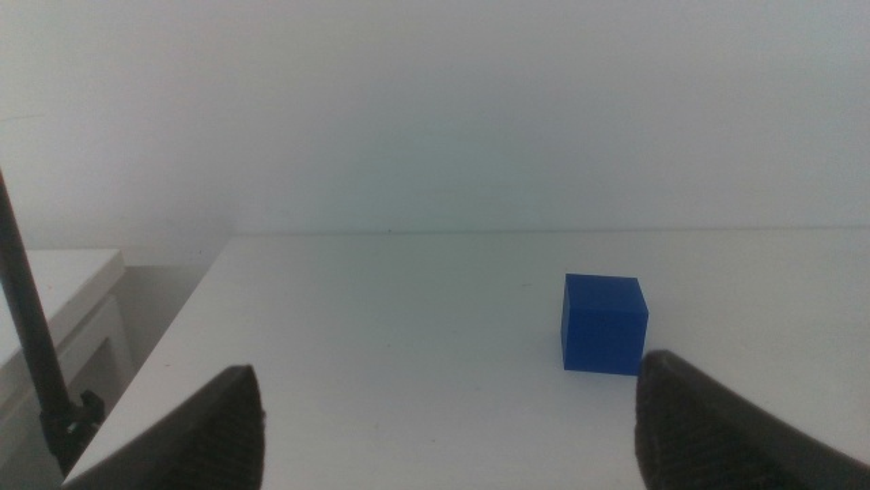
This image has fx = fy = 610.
Tell me how much farther the gripper must advance to line up with the blue cube @ (605, 313).
A: 263 mm
B: 130 mm
A
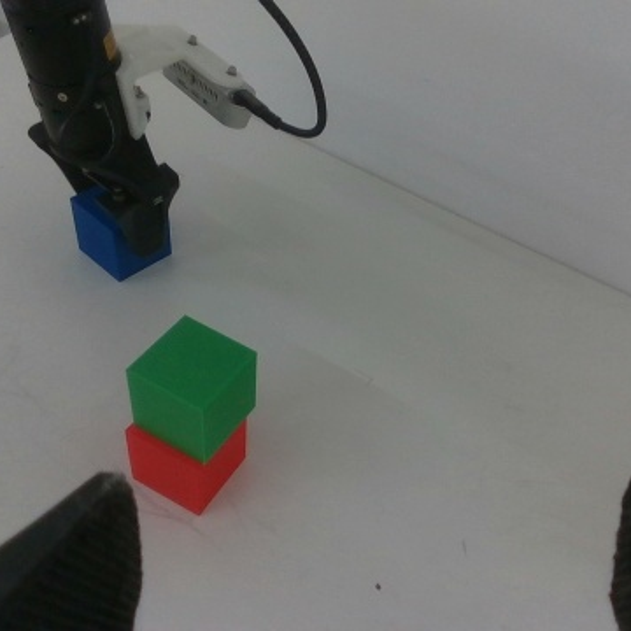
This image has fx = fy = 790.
Tell me how much farther the gripper must advance to line up with the green cube @ (193, 375).
A: 150 mm
B: 289 mm
B
